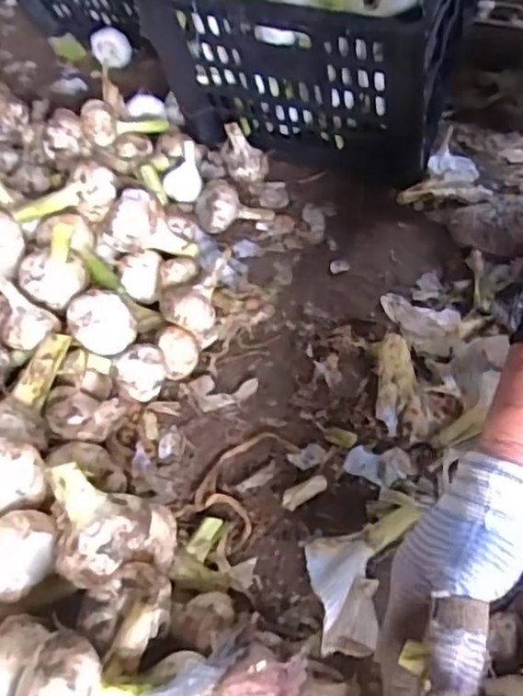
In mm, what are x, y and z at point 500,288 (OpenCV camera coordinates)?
(246, -61, 609)

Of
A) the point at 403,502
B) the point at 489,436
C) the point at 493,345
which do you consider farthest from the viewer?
the point at 493,345

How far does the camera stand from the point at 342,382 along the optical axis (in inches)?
22.16

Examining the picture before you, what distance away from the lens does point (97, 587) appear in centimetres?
40.4

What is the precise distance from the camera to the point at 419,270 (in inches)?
24.86

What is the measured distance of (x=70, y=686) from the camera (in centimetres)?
32.4

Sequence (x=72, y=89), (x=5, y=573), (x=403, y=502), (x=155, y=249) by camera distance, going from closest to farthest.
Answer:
(x=5, y=573), (x=403, y=502), (x=155, y=249), (x=72, y=89)

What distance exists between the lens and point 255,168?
2.359 feet

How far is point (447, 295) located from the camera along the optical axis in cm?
60.9

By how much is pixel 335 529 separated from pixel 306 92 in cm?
44.7

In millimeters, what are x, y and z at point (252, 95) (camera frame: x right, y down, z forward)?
(-10, -286, 684)

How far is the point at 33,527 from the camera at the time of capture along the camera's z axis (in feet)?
1.359

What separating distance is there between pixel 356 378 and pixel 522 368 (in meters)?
0.256

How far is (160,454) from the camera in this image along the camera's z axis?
0.534 m

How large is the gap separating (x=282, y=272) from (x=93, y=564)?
1.135 feet

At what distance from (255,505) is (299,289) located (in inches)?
8.84

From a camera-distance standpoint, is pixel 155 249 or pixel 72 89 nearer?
pixel 155 249

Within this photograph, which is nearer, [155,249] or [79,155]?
[155,249]

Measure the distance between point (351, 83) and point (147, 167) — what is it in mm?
240

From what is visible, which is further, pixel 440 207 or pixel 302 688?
pixel 440 207

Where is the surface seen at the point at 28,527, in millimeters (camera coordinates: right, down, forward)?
(-139, 107, 411)

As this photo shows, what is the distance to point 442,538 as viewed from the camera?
0.995 feet

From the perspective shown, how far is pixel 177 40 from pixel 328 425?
0.433m
